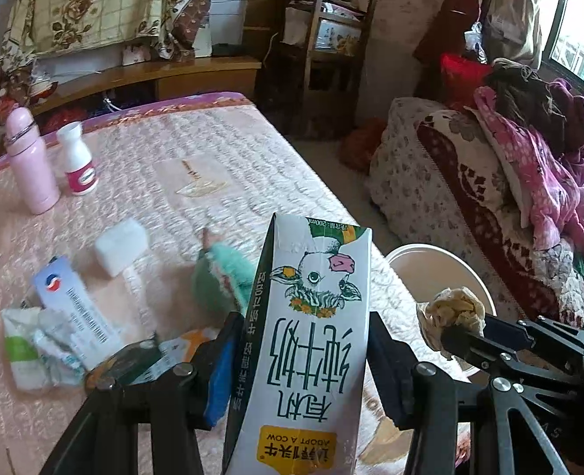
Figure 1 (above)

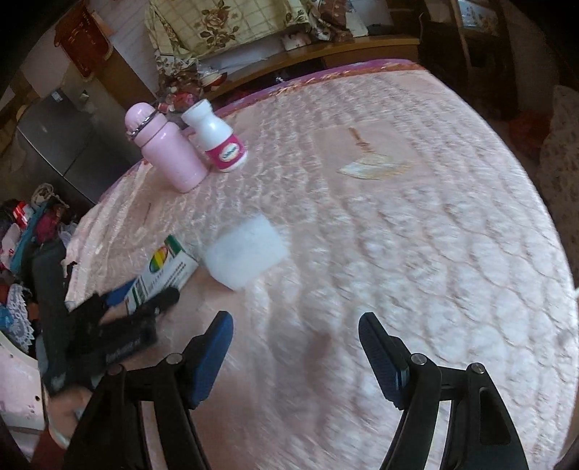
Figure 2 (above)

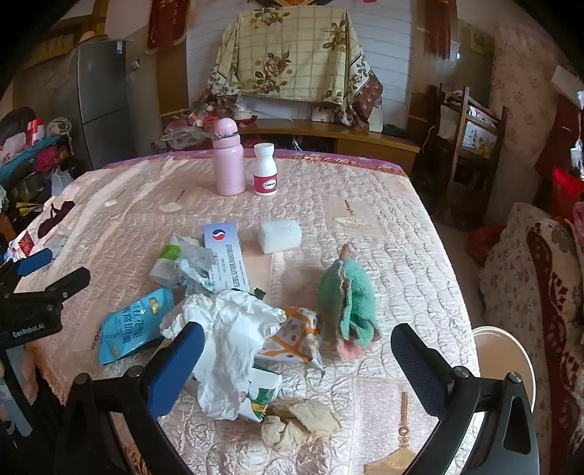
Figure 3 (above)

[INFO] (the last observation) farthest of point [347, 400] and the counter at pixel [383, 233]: the counter at pixel [383, 233]
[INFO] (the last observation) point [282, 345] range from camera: 187 millimeters
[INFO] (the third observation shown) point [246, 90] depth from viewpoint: 1270 millimeters
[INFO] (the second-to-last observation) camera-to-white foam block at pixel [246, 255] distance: 159 millimeters
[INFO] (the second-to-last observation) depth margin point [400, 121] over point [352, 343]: 84 millimeters
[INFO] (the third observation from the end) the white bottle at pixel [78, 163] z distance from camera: 288 millimeters
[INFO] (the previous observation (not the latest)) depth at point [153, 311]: 169 millimeters
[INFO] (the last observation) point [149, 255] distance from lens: 322 millimeters
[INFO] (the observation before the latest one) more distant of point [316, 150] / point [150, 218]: point [150, 218]
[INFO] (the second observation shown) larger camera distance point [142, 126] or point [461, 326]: point [142, 126]
